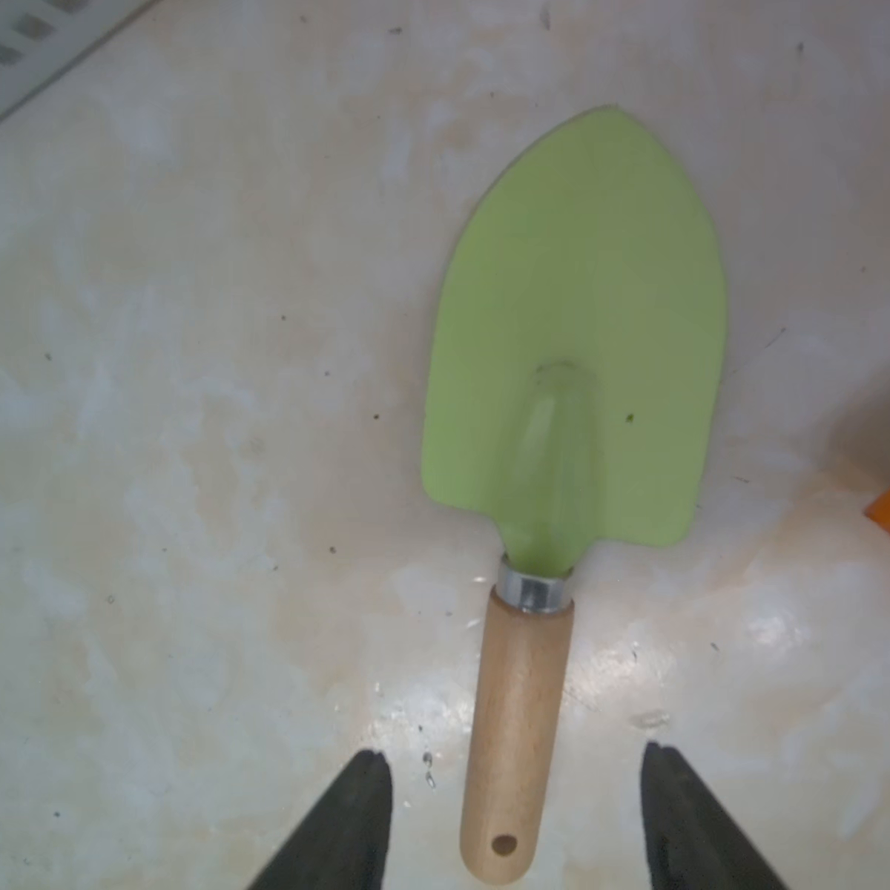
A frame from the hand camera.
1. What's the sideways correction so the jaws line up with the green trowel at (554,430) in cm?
right by 0.8 cm
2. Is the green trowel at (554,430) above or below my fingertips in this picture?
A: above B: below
A
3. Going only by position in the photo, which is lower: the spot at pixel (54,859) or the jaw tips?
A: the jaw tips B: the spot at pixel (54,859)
B
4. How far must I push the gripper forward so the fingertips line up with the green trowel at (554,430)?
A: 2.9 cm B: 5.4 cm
B
